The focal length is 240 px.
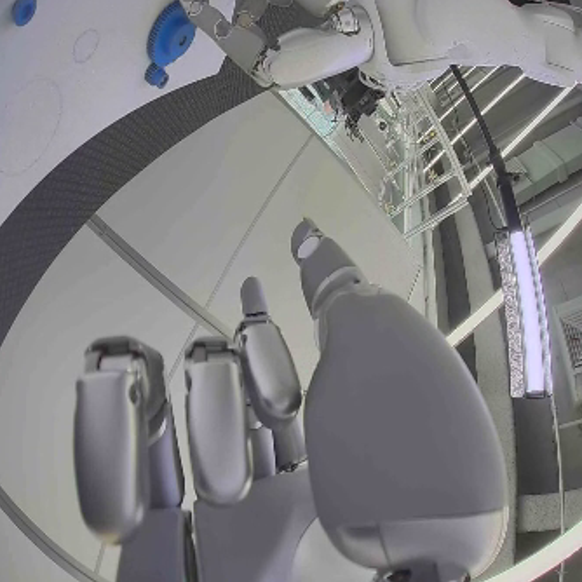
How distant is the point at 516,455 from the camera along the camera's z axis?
3.009ft

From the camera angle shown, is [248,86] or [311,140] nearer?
[248,86]

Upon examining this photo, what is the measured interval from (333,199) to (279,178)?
0.809ft

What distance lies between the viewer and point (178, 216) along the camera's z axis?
0.80 metres

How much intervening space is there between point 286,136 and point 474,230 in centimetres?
222.0

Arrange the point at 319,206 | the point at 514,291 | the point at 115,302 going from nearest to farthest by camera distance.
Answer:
the point at 514,291 < the point at 115,302 < the point at 319,206

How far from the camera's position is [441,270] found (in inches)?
78.27

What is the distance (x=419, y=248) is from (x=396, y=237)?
1.17 m

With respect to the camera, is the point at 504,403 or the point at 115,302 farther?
the point at 504,403

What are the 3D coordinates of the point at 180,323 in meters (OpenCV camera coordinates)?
(-0.402, 0.085, 0.802)

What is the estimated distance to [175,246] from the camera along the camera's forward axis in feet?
2.62

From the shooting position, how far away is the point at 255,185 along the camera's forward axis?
0.89 metres

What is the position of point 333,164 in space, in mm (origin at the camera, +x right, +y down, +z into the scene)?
(179, -451, 985)

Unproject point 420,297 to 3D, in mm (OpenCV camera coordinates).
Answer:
(1118, 21, 1840)

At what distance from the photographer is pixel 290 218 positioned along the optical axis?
943 millimetres

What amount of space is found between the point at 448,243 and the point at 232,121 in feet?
7.50

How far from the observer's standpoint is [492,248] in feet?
5.84

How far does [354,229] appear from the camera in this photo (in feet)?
3.40

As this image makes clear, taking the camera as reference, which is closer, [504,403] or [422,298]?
[504,403]

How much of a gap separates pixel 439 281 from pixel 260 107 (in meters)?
1.91

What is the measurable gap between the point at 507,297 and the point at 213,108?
2.461 feet

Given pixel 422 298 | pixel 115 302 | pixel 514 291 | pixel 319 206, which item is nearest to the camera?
pixel 514 291

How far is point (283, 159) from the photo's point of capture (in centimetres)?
91.8
